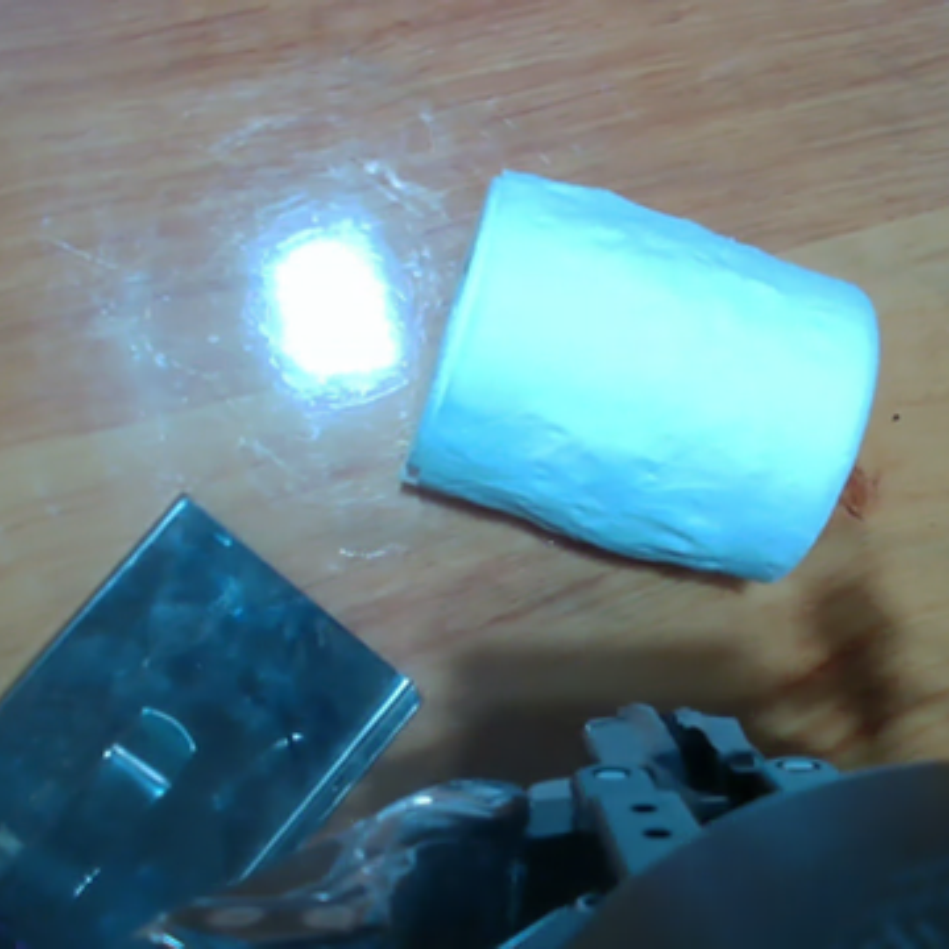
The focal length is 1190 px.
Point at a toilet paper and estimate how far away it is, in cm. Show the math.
Pixel: (657, 380)
Edge pixels: (451, 318), (856, 453)
Size in pixels = sqrt((856 - 451)^2 + (453 - 318)^2) = 427 px
Actual size ≈ 11.0 cm
Depth = focal length * actual size / size in pixels = 1190 * 11.0 / 427 = 30.7 cm
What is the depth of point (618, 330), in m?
0.302
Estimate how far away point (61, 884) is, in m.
0.377
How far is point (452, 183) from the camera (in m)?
0.387
